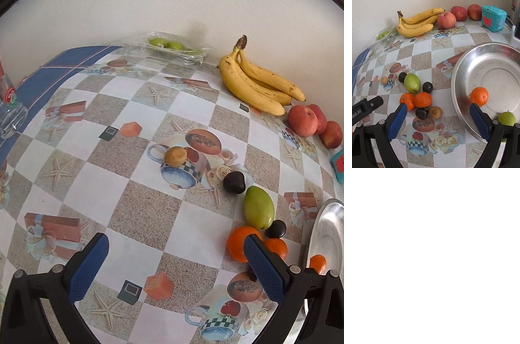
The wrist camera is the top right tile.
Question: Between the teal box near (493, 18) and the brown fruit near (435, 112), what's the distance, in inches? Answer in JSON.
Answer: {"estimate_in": 12.9}

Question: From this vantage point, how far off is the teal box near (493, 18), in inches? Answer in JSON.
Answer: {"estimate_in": 7.6}

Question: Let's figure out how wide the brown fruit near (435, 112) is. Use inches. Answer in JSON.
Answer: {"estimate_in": 1.1}

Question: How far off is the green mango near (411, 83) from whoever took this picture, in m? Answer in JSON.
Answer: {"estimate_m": 0.189}

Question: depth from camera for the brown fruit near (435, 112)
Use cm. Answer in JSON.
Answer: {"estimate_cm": 15.9}

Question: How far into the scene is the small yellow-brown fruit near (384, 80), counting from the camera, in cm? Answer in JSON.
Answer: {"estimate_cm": 24.0}

